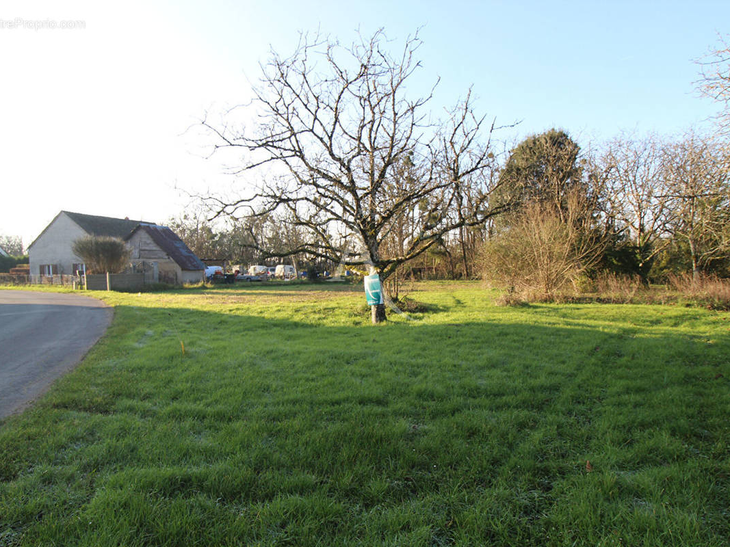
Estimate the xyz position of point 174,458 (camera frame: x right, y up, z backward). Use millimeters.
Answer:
(-1686, -1646, -3602)

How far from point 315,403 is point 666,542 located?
3580 millimetres

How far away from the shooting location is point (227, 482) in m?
3.23

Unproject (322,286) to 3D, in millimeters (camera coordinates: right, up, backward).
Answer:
(-3538, -1131, -33870)

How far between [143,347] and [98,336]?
2978mm

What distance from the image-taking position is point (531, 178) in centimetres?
1885

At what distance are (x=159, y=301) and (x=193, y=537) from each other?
20634 mm

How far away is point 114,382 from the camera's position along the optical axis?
5.99 meters

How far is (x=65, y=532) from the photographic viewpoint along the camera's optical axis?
2650 mm

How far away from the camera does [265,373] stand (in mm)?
6338

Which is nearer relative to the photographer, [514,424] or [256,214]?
[514,424]

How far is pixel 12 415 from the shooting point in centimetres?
479

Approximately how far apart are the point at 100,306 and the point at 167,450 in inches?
702

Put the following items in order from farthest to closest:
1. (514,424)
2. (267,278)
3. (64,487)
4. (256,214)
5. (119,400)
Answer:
(267,278) → (256,214) → (119,400) → (514,424) → (64,487)

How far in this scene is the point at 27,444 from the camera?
390 cm

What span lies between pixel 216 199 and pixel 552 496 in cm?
1087

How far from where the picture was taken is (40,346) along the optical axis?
364 inches

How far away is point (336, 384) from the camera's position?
18.7 ft

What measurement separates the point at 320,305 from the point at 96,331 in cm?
715

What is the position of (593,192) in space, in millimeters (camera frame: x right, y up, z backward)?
(11996, 4246, -20576)

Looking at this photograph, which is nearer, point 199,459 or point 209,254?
point 199,459

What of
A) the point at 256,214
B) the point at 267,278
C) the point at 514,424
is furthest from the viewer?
the point at 267,278

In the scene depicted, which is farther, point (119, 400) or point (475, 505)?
point (119, 400)
